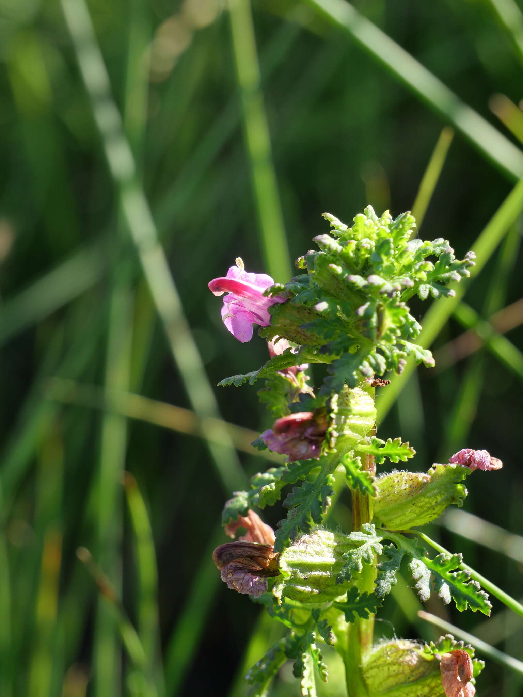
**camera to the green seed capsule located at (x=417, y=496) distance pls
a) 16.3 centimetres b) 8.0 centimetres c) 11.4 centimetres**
c

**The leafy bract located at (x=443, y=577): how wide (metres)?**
0.006 metres

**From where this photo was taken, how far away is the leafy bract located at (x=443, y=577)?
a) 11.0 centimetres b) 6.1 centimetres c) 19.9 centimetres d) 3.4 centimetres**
a

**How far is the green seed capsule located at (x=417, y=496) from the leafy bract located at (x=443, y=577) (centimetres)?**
1.0 centimetres

